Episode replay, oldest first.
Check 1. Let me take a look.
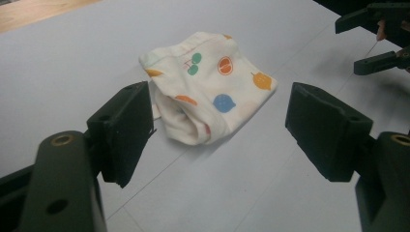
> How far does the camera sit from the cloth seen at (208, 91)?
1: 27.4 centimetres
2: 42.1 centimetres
1: 27.4 centimetres
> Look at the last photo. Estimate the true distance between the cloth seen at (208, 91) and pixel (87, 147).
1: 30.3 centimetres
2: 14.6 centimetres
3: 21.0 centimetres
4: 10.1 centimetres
3: 21.0 centimetres
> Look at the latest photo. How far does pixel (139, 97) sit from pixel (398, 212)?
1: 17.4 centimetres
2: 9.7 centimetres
2: 9.7 centimetres
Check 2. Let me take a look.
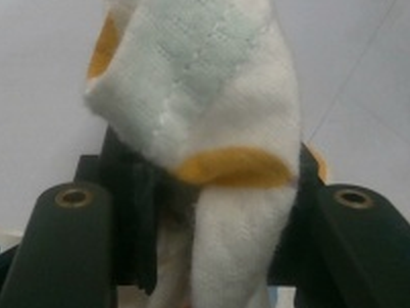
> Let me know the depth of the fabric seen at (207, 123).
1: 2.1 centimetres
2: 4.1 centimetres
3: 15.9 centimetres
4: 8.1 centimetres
4: 8.1 centimetres
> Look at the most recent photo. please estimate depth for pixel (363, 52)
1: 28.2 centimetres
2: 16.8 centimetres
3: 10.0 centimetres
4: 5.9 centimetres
1: 28.2 centimetres
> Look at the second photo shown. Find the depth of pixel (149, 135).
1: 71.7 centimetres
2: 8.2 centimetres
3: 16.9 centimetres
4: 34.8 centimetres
2: 8.2 centimetres
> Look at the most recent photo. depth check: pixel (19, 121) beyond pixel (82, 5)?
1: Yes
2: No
2: No
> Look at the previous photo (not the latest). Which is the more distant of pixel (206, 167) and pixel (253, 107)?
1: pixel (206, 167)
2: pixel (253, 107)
2: pixel (253, 107)
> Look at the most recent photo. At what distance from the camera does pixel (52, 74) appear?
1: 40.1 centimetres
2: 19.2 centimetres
2: 19.2 centimetres
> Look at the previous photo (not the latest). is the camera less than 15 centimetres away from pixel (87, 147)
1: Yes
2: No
1: Yes
